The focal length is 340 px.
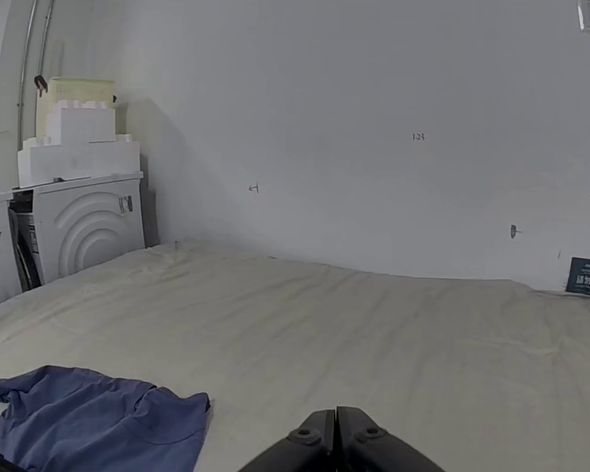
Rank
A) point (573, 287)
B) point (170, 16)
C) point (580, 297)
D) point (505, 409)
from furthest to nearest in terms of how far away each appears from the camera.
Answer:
point (170, 16) > point (573, 287) > point (580, 297) > point (505, 409)

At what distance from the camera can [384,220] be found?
1.12 meters

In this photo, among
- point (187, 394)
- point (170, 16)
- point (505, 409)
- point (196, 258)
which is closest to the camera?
point (505, 409)

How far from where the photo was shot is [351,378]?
510mm

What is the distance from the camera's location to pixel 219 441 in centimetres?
38.3

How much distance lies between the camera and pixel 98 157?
4.347 ft

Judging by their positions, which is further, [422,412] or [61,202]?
[61,202]

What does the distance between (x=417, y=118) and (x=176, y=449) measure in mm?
1078

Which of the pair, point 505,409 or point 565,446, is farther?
point 505,409

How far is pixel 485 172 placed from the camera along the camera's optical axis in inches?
36.79

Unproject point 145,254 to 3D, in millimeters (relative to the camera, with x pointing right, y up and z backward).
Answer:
(-627, -65, -1322)

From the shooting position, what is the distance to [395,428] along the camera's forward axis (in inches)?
15.35

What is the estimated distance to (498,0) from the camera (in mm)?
792

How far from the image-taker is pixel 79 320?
721 millimetres

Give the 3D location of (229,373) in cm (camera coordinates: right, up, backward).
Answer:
(-11.7, -23.1, -53.7)

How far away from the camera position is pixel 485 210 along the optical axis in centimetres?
95.4

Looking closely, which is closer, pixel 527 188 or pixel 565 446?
pixel 565 446

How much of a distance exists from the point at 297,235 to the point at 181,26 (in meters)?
1.19

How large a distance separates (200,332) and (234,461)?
363mm

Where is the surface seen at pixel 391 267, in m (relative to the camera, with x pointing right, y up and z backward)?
(0.337, -0.110, -1.133)

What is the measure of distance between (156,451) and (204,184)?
1.25 meters

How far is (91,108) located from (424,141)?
1.36m

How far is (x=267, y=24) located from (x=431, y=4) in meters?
0.64
